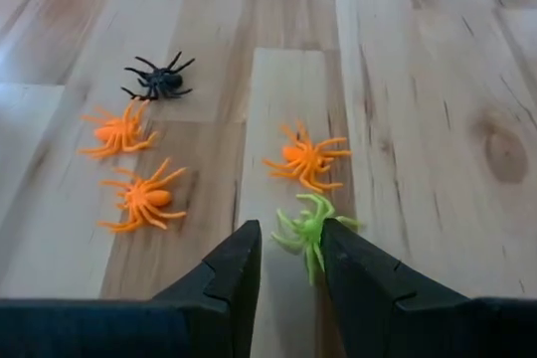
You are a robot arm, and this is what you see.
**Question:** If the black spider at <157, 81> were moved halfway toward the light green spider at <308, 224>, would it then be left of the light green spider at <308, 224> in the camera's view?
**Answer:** yes

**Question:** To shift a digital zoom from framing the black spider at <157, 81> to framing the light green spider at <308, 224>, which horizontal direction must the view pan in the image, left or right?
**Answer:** right

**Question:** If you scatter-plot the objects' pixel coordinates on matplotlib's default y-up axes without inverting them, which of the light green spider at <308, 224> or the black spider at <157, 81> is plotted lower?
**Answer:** the black spider

